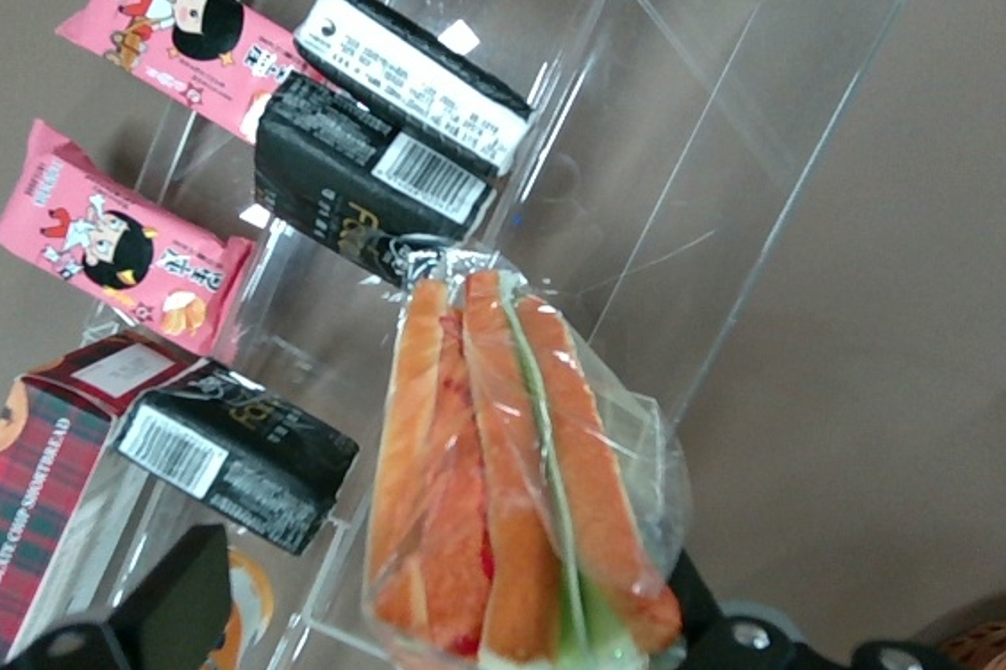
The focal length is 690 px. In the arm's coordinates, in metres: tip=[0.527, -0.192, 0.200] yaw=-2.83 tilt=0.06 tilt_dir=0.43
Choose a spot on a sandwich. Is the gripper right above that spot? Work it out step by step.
Sandwich: at (508, 488)
Spot straight below the gripper: (436, 528)
Offset right in the image ~ 0.017 m
Offset up in the image ~ 0.021 m
Image right, in the arm's axes = (cos(yaw), sin(yaw)) = (cos(-2.83), sin(-2.83)) = (-0.952, -0.307)
Image up, in the arm's axes = (-sin(yaw), cos(yaw)) = (0.307, -0.952)
Move = offset right * image right + offset up * image up = 0.017 * (-0.952, -0.307) + 0.021 * (0.307, -0.952) = (-0.010, -0.025) m
Target = tip + move = (0.527, -0.192) + (-0.010, -0.025) = (0.517, -0.217) m
Length of the move = sqrt((-0.010)**2 + (-0.025)**2) = 0.027 m
Lined up (within 0.02 m)? 0.027 >= 0.02, so no
